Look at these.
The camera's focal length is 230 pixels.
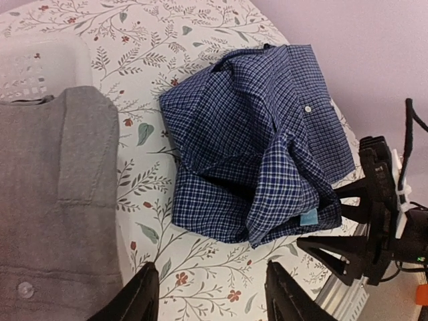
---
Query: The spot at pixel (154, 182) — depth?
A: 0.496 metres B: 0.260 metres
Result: B
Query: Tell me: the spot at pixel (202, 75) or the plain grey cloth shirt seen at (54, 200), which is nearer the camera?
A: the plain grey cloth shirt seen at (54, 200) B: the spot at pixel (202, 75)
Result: A
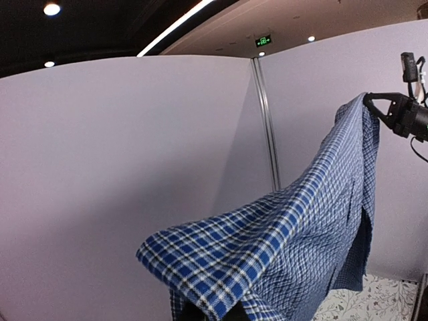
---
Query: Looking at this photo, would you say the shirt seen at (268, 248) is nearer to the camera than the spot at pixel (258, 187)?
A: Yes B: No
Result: A
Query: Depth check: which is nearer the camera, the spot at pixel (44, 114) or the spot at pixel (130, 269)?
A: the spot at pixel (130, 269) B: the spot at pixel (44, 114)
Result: B
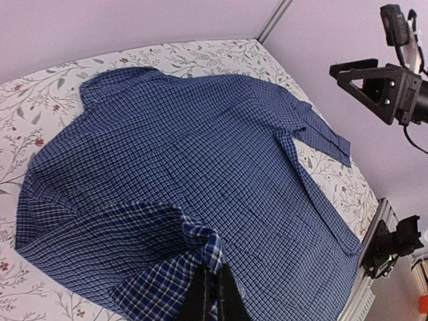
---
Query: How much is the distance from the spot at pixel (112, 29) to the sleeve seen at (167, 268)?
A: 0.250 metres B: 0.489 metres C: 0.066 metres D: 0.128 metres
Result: B
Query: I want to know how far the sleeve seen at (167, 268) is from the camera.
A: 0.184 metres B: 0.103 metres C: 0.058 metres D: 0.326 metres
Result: B
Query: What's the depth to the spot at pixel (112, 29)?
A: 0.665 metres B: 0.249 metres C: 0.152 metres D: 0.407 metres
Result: D
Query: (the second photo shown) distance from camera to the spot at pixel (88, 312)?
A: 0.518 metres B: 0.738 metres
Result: A
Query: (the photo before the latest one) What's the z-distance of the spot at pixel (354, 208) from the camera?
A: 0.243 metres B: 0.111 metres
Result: A
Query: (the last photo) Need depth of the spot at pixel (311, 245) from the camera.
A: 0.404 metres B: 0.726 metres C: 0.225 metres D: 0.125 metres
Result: A
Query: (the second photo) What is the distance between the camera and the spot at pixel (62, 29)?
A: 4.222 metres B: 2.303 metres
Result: B
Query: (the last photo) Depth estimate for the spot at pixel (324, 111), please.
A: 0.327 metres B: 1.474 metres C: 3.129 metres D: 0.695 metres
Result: D
